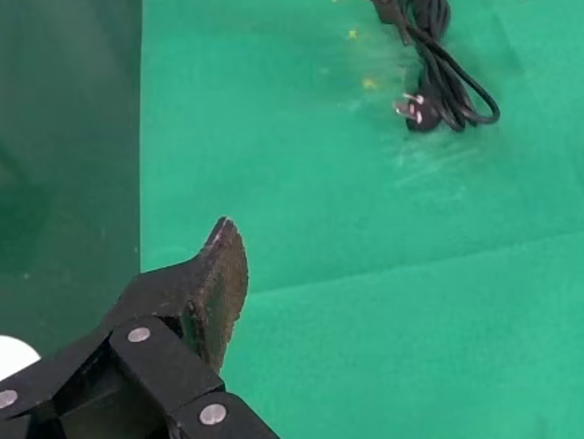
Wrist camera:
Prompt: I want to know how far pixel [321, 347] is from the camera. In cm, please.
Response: About 38.4 cm.

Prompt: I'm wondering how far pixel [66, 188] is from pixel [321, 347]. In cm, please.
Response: About 113.8 cm.

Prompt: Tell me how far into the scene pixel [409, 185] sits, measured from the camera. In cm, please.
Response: About 44.8 cm.

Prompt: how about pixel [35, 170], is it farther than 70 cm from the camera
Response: Yes.

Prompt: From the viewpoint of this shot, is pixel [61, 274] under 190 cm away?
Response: Yes.

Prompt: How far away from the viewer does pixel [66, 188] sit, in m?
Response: About 1.393 m.

